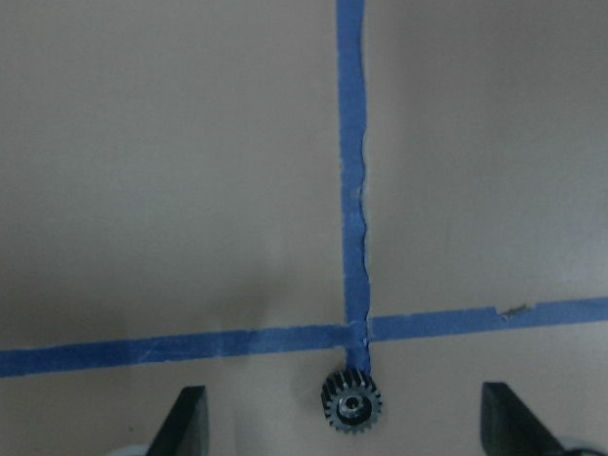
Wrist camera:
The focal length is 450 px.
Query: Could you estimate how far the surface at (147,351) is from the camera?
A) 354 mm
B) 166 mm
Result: B
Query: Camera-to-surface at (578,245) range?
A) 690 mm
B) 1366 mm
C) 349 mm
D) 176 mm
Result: D
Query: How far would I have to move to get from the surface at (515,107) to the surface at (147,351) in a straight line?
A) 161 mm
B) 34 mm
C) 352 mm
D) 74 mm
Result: A
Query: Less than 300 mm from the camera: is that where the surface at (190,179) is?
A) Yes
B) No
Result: A
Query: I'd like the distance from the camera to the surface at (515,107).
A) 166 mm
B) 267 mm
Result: A
